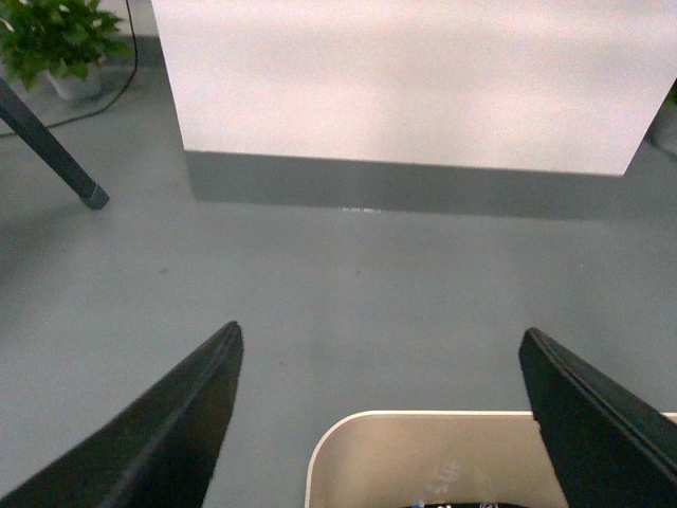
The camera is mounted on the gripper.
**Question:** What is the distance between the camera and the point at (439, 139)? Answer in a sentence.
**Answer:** The camera sees the point at (439, 139) at a depth of 78.6 centimeters.

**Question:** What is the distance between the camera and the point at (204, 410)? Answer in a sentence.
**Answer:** The camera sees the point at (204, 410) at a depth of 7.8 centimeters.

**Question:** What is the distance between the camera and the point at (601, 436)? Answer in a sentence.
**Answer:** The camera sees the point at (601, 436) at a depth of 7.3 centimeters.

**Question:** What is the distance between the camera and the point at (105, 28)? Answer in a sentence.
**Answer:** The camera sees the point at (105, 28) at a depth of 113.1 centimeters.

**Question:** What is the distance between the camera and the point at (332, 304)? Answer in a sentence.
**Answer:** The camera sees the point at (332, 304) at a depth of 71.6 centimeters.

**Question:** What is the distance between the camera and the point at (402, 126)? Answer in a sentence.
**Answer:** The camera sees the point at (402, 126) at a depth of 77.1 centimeters.

